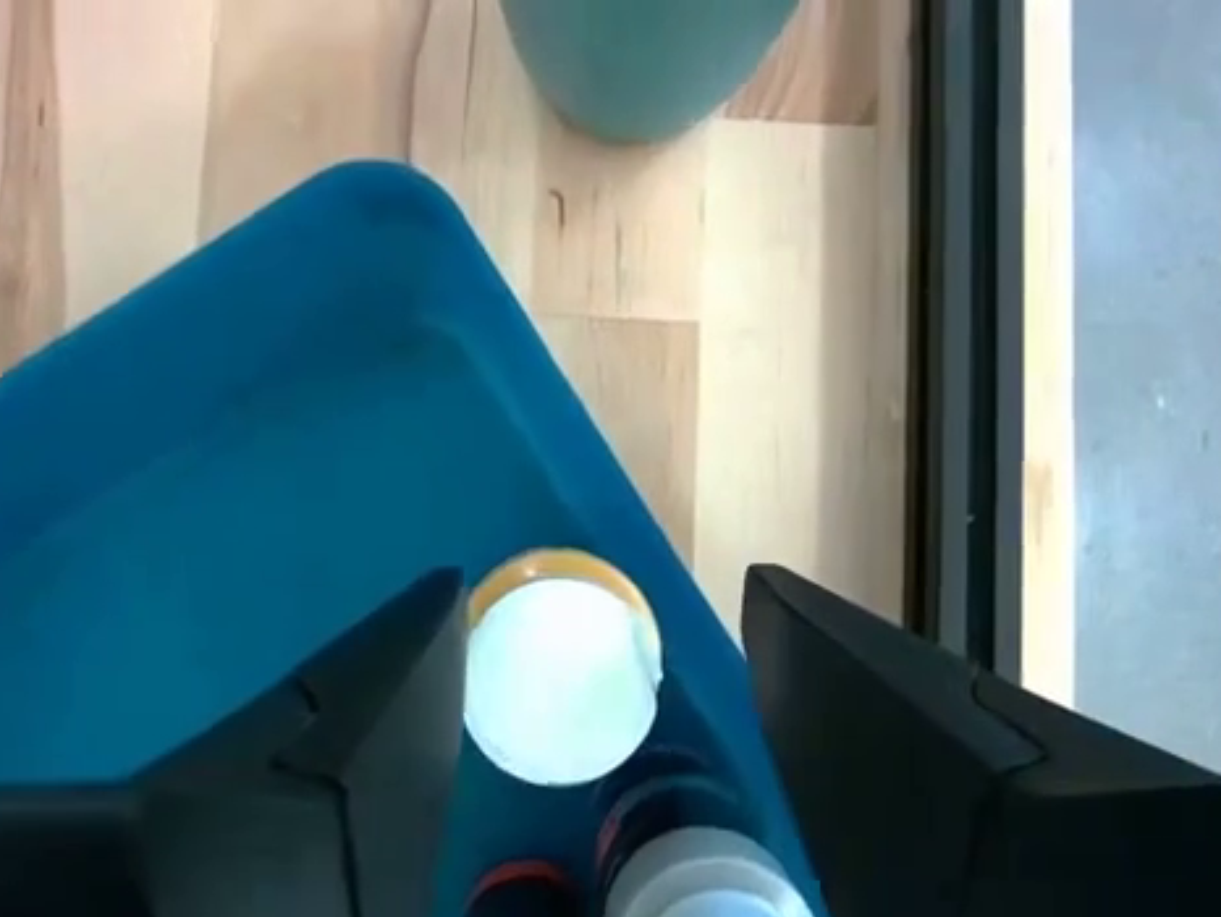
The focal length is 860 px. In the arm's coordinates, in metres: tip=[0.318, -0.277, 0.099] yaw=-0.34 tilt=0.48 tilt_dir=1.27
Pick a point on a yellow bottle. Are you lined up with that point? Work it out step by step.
Yellow bottle: at (564, 677)
Going straight down, the gripper lands at: (623, 608)
Gap right in the image ≈ -0.007 m
Gap up in the image ≈ -0.009 m
Image right, in the arm's axes = (cos(yaw), sin(yaw)) = (cos(-0.34), sin(-0.34)) = (0.943, -0.333)
Image up, in the arm's axes = (-sin(yaw), cos(yaw)) = (0.333, 0.943)
Move = gap right × image right + gap up × image up = -0.007 × (0.943, -0.333) + (-0.009) × (0.333, 0.943) = (-0.010, -0.006) m
Goal = tip + move = (0.318, -0.277) + (-0.010, -0.006) = (0.308, -0.283) m
Distance to move = √((-0.010)² + (-0.006)²) = 0.012 m
Lined up (within 0.02 m)? 0.012 < 0.02, so yes
